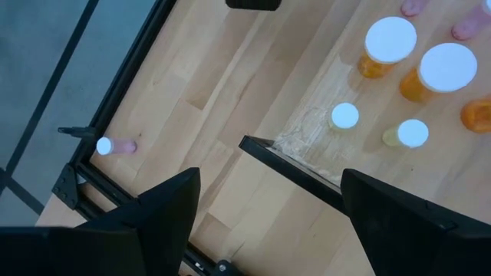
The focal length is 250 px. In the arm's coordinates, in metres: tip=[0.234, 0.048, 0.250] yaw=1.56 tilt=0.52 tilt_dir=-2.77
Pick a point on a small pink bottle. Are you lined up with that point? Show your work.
Small pink bottle: at (476, 20)
Spot straight below the gripper: (284, 179)
Gap right in the picture ≈ 0.192 m
Gap up in the picture ≈ 0.158 m
Picture right, in the arm's axes = (cos(yaw), sin(yaw)) = (cos(1.56), sin(1.56)) = (0.011, 1.000)
Picture up, in the arm's axes = (-sin(yaw), cos(yaw)) = (-1.000, 0.011)
Move = gap right · picture right + gap up · picture up = 0.192 · (0.011, 1.000) + 0.158 · (-1.000, 0.011) = (-0.156, 0.194) m
Target = tip + move = (0.234, 0.048) + (-0.156, 0.194) = (0.078, 0.242) m
Distance to move = √((-0.156)² + 0.194²) = 0.249 m
Lined up (within 0.02 m)? 0.249 ≥ 0.02, so no
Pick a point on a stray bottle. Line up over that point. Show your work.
Stray bottle: at (391, 37)
Spot straight below the gripper: (284, 179)
Gap right in the picture ≈ 0.104 m
Gap up in the picture ≈ 0.136 m
Picture right, in the arm's axes = (cos(yaw), sin(yaw)) = (cos(1.56), sin(1.56)) = (0.011, 1.000)
Picture up, in the arm's axes = (-sin(yaw), cos(yaw)) = (-1.000, 0.011)
Move = gap right · picture right + gap up · picture up = 0.104 · (0.011, 1.000) + 0.136 · (-1.000, 0.011) = (-0.135, 0.105) m
Target = tip + move = (0.234, 0.048) + (-0.135, 0.105) = (0.099, 0.153) m
Distance to move = √((-0.135)² + 0.105²) = 0.171 m
Already lined up (within 0.02 m)? 0.171 ≥ 0.02, so no
